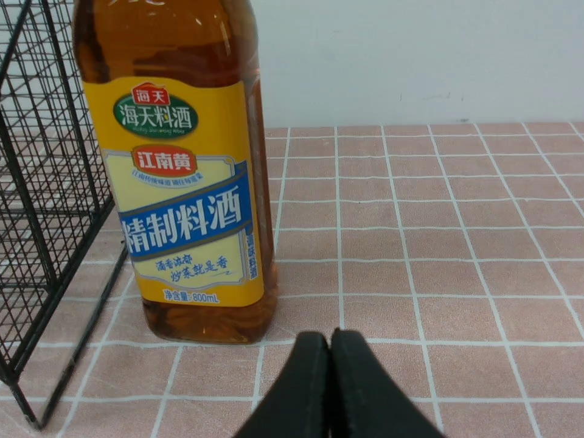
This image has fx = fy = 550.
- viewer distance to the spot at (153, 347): 0.34 m
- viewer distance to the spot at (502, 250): 0.40 m
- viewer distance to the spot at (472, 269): 0.39 m
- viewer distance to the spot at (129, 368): 0.33 m
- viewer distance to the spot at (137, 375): 0.32 m
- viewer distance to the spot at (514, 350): 0.33 m
